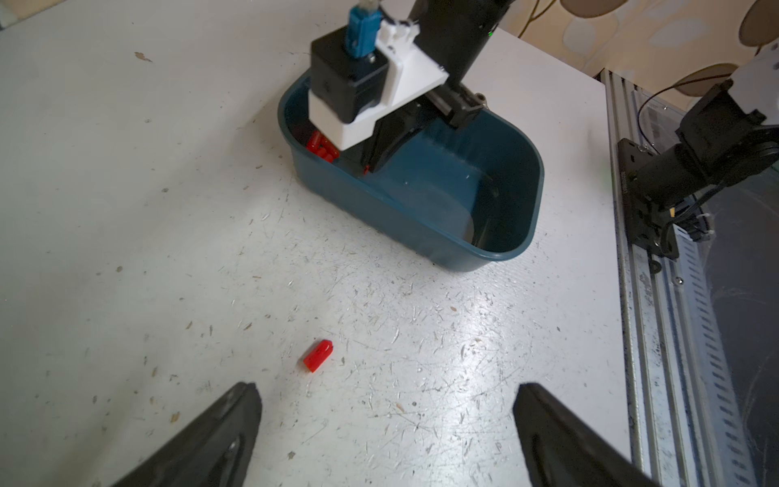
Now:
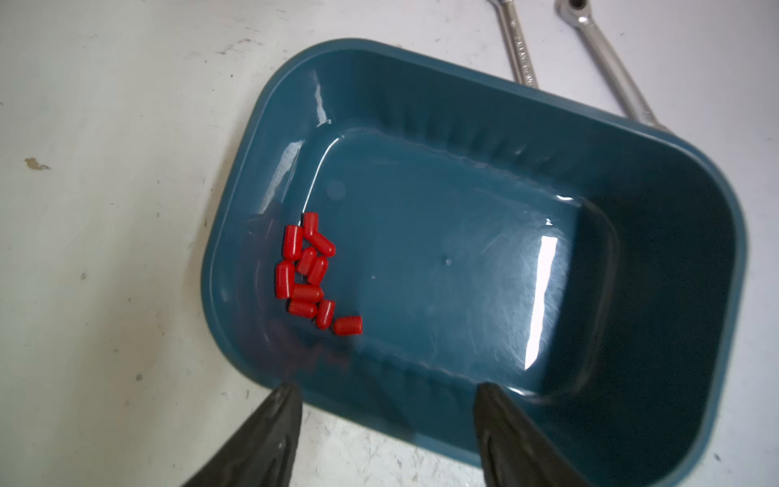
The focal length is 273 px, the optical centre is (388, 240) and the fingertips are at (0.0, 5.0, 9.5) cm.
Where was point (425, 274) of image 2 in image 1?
[393, 184]
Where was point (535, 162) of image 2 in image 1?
[456, 144]
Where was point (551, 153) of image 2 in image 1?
[465, 134]
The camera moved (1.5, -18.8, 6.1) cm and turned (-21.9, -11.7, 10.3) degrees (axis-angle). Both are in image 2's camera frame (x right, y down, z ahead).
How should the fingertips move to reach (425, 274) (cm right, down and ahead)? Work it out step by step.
Same point in image 1: (393, 184)
Lens distortion: small
With the camera's turn undone = (393, 184) rotated by (21.9, 11.7, -10.3) degrees = (433, 51)
Disparity in y = 51 - 274 = -223 px
Pixels from centre = 51 - 240 = -189 px
Depth = (focal length * move down - pixels from centre * move ahead) / disparity = (273 * (-18.8) - (-189) * 6.1) / (-223) = (-5132.4 - (-1152.9)) / (-223) = -3979.5 / (-223) = 17.8 cm
Right of the camera = (x - centre x) * depth / focal length = (425 - 388) * 17.8 / 273 = 2.4 cm
Down from the camera = (y - centre y) * depth / focal length = (274 - 240) * 17.8 / 273 = 2.2 cm
Offset = (right, down, depth) - fingertips = (2.4, 2.2, 17.8) - (0.0, 5.0, 9.5) = (2.4, -2.8, 8.3) cm
Between the fingers? no
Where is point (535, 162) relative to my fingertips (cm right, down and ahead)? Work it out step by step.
Same point in image 1: (456, 144)
Lens distortion: small
With the camera's turn undone = (456, 144) rotated by (21.9, 11.7, -10.3) degrees = (511, -38)
Disparity in y = -38 - 162 = -200 px
Pixels from centre = -38 - 240 = -278 px
Depth = (focal length * move down - pixels from centre * move ahead) / disparity = (273 * (-18.8) - (-278) * 6.1) / (-200) = (-5132.4 - (-1695.8)) / (-200) = -3436.6 / (-200) = 17.2 cm
Right of the camera: about 9.3 cm
Down from the camera: about -4.6 cm
Offset = (right, down, depth) - fingertips = (9.3, -4.6, 17.2) - (0.0, 5.0, 9.5) = (9.3, -9.6, 7.7) cm
Between the fingers? no
